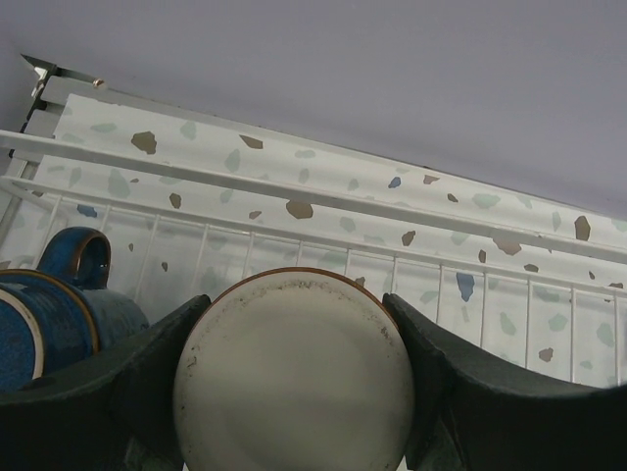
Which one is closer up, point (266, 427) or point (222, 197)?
point (266, 427)
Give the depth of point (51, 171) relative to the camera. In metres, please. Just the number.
0.250
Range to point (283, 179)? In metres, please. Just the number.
0.265
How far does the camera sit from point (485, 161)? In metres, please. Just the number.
0.271
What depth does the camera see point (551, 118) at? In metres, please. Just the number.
0.215
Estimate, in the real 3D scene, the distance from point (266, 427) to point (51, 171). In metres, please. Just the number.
0.244
